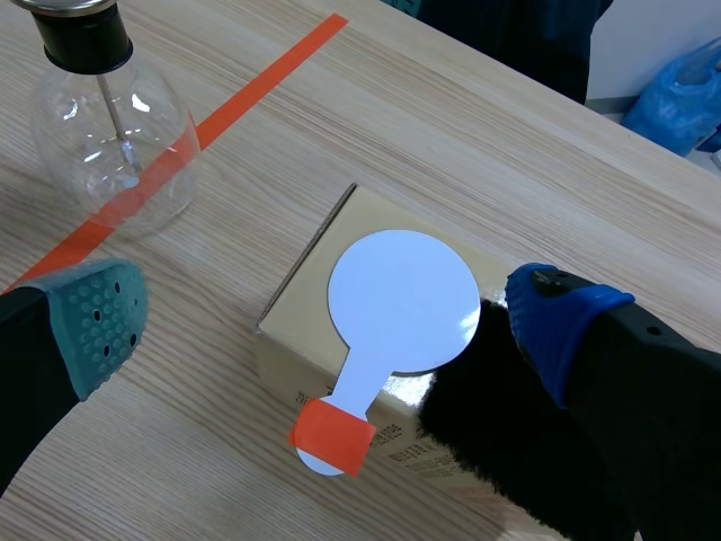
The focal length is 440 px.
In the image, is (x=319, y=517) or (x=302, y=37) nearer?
(x=319, y=517)

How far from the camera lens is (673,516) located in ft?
0.213

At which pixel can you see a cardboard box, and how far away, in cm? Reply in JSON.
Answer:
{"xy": [295, 339], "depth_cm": 19.0}

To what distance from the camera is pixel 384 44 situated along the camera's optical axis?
1.542 feet

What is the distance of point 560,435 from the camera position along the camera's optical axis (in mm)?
181

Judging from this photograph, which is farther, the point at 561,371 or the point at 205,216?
the point at 205,216

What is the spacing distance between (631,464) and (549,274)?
45 millimetres

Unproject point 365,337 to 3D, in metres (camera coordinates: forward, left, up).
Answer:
(0.193, 0.001, -0.030)

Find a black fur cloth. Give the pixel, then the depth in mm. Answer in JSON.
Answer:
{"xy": [496, 452], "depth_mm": 175}

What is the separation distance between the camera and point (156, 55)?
0.395 meters

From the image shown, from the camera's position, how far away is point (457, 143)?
1.372 feet

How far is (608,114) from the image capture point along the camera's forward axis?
5.709 ft

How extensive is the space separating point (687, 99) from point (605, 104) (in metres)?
0.263

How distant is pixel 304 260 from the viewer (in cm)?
21.0

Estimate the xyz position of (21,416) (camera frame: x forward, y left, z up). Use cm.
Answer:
(7.6, 6.0, -2.6)

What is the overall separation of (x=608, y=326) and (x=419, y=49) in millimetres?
468

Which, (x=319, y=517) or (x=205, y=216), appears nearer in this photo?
(x=319, y=517)

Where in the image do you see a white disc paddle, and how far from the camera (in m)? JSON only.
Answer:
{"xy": [404, 298], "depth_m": 0.204}

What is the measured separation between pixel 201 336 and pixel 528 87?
1.396ft

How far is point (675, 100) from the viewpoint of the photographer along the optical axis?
1.543m
